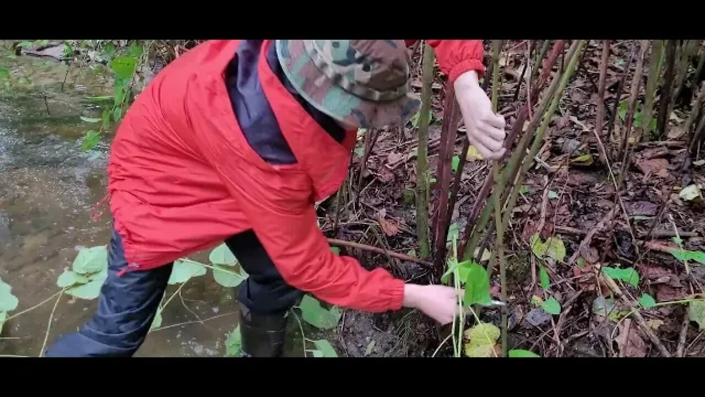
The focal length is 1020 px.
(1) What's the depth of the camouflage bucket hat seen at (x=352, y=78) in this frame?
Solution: About 6.4 feet.
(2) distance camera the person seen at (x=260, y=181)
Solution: 6.9 feet, roughly.
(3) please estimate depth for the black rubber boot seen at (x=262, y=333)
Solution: Somewhere near 8.9 feet.
